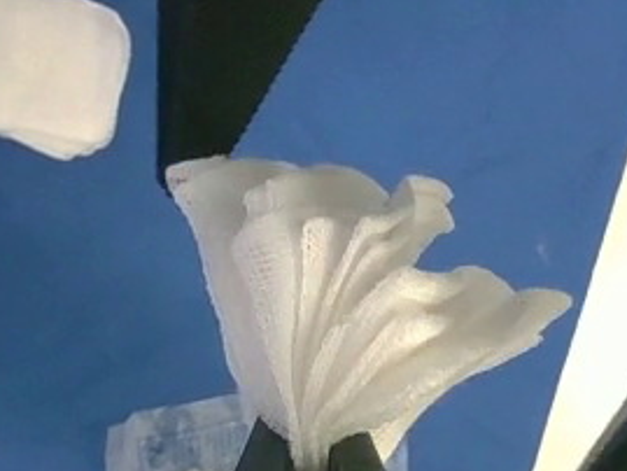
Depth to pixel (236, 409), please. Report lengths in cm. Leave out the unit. 37.0
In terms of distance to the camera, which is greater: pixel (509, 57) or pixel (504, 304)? pixel (509, 57)
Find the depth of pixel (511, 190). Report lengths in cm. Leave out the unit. 40.5
